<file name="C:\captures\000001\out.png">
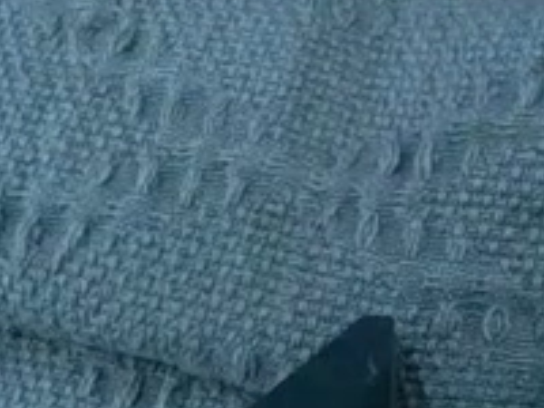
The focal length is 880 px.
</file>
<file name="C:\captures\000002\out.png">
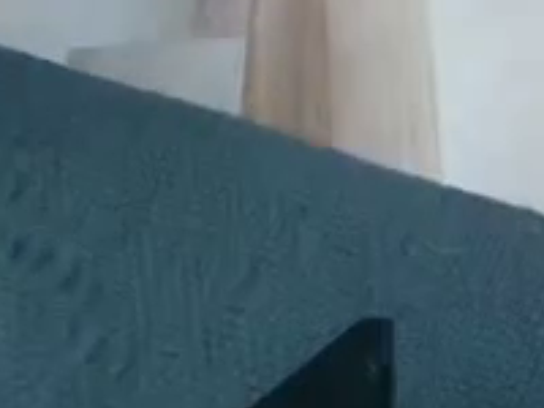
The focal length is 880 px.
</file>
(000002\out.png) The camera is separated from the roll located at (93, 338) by 15.2 centimetres.
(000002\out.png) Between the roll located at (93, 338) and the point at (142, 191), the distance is 2.8 centimetres.
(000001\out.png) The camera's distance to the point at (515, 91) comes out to 10.8 centimetres.
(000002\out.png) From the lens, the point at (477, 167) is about 18.3 centimetres away.
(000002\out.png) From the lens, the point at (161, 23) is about 22.5 centimetres away.
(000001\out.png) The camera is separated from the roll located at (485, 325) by 10.0 centimetres.
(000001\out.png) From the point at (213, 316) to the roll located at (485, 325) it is 3.4 centimetres.
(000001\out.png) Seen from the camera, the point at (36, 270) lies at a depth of 12.1 centimetres.
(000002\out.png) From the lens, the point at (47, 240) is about 16.4 centimetres away.
